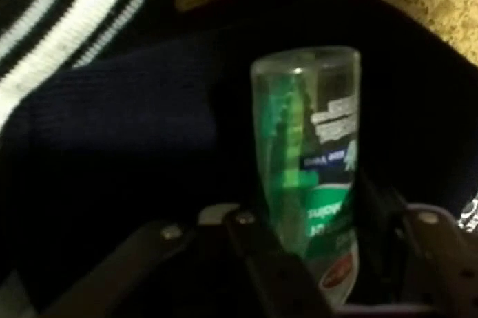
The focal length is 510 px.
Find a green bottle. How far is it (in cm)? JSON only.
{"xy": [301, 131], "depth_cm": 14.3}
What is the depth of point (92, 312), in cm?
9.2
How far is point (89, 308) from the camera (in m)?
0.093
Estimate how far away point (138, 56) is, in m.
0.175
